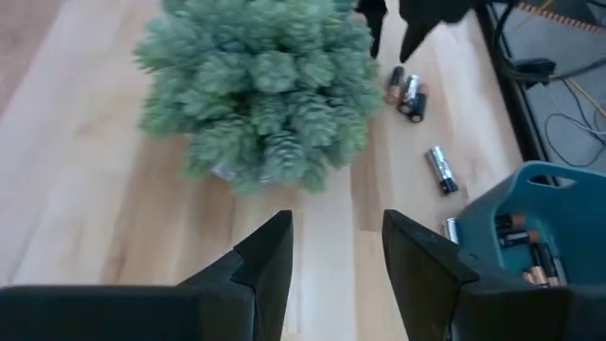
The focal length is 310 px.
Between pixel <452, 246> and pixel <200, 31>, which is further from where the shot was taken?
A. pixel <200, 31>
B. pixel <452, 246>
A
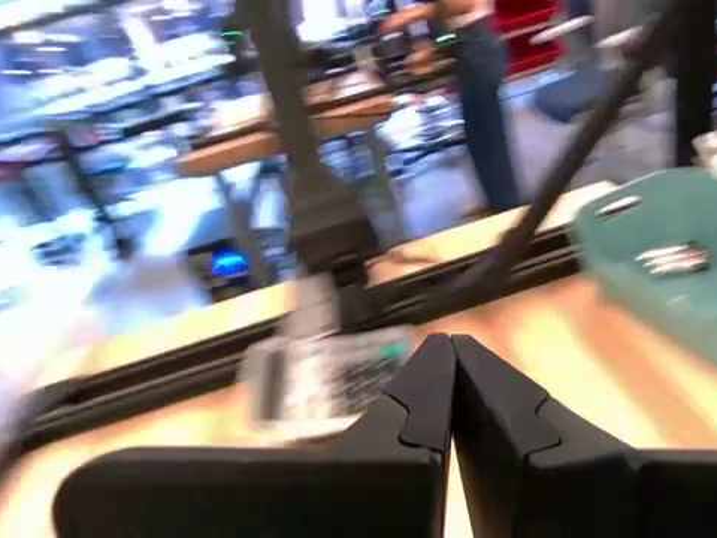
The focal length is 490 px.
Between pixel <233, 177> and pixel <520, 408>, which is further from where the shot was taken?
A. pixel <520, 408>
B. pixel <233, 177>
B
